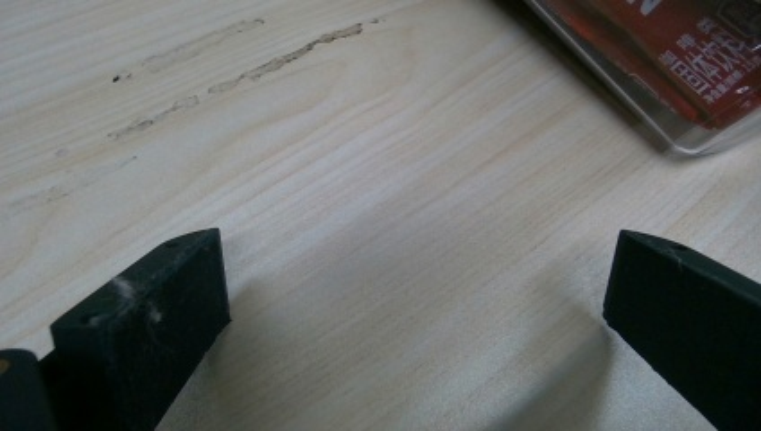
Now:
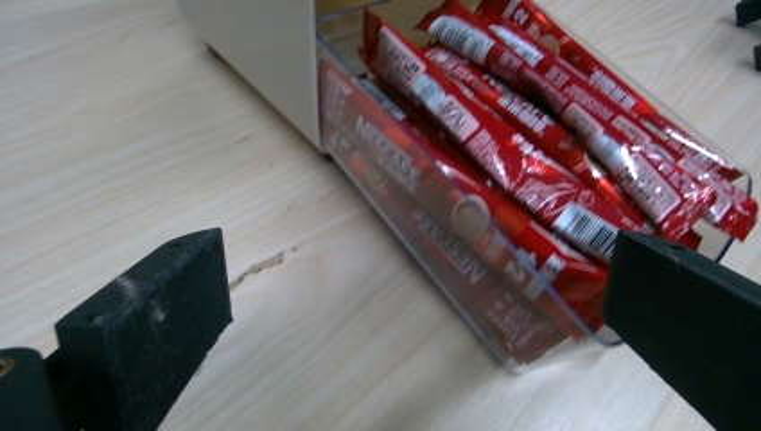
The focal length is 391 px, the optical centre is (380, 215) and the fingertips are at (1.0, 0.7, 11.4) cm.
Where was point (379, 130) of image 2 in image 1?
out of view
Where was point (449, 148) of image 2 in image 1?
out of view
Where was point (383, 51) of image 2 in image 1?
out of view
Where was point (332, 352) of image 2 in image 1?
[431, 125]
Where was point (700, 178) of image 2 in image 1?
out of view
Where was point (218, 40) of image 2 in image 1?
out of view
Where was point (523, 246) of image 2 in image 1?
out of view
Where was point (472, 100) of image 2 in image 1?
out of view
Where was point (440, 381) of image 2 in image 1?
[576, 165]
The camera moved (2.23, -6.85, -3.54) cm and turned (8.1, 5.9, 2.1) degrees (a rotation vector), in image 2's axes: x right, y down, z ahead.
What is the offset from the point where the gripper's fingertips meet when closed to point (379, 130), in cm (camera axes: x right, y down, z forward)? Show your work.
In image 1: out of view, so can't triangulate
Depth ≈ 15.5 cm
Right of the camera = (x - centre x) * depth / focal length = (379 - 380) * 15.5 / 391 = 0.0 cm
Down from the camera = (y - centre y) * depth / focal length = (130 - 215) * 15.5 / 391 = -3.4 cm
Offset = (right, down, depth) - fingertips = (0.0, -3.4, 15.5) - (1.0, 0.7, 11.4) = (-1.0, -4.1, 4.1) cm
Between the fingers? no
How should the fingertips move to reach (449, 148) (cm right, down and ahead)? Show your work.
In image 1: out of view, so can't triangulate
Depth ≈ 15.3 cm
Right of the camera = (x - centre x) * depth / focal length = (449 - 380) * 15.3 / 391 = 2.7 cm
Down from the camera = (y - centre y) * depth / focal length = (148 - 215) * 15.3 / 391 = -2.6 cm
Offset = (right, down, depth) - fingertips = (2.7, -2.6, 15.3) - (1.0, 0.7, 11.4) = (1.7, -3.3, 3.9) cm
Between the fingers? no
